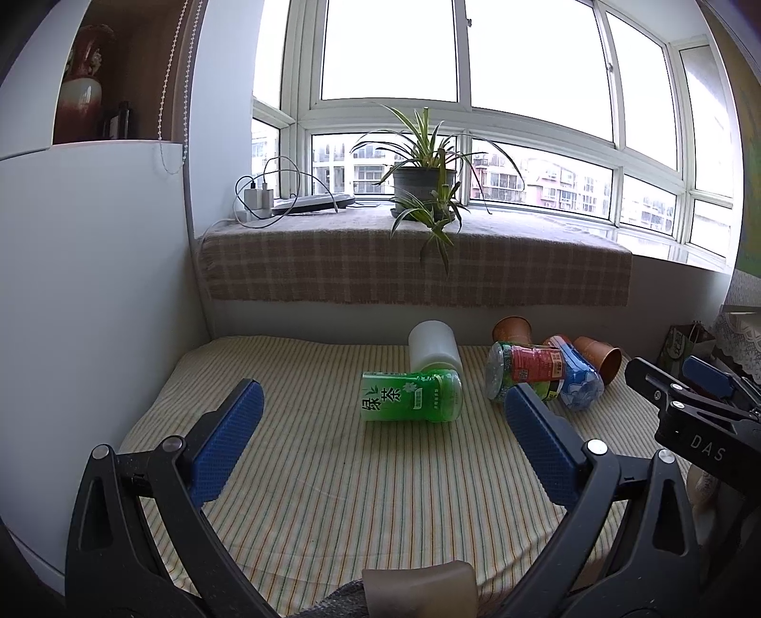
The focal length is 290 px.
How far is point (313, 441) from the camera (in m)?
0.31
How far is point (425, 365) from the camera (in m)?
0.36
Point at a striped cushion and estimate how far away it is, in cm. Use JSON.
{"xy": [326, 496], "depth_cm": 23.9}
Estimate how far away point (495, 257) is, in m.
0.49
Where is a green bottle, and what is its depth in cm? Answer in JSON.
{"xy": [432, 395], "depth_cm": 31.1}
